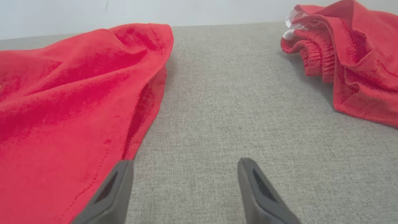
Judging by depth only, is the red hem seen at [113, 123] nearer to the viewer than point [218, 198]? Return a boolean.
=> false
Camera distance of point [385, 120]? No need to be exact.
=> about 200 millimeters
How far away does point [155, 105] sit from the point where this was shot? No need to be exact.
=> about 216 millimeters
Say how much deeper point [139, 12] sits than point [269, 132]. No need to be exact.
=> about 364 millimeters
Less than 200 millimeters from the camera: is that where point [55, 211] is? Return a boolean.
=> true
